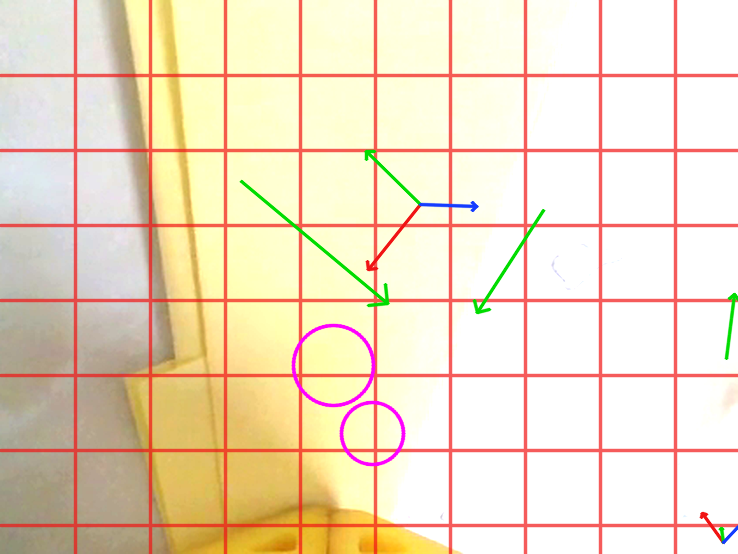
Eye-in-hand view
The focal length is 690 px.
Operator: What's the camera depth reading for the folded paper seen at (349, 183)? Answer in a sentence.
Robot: The distance from the camera to the folded paper seen at (349, 183) is 7.9cm.
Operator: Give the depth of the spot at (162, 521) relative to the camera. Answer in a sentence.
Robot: The distance between the camera and the spot at (162, 521) comes out to 7.8cm.
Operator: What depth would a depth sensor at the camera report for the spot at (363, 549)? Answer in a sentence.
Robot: Measured from the camera, the spot at (363, 549) is 8.0cm away.
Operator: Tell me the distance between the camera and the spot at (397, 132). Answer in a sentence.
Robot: The estimated depth of the spot at (397, 132) from the camera is 8.1cm.
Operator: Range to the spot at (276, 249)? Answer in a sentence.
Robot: The spot at (276, 249) is at a depth of 7.6cm.
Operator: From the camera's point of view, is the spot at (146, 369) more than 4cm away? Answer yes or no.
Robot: Yes
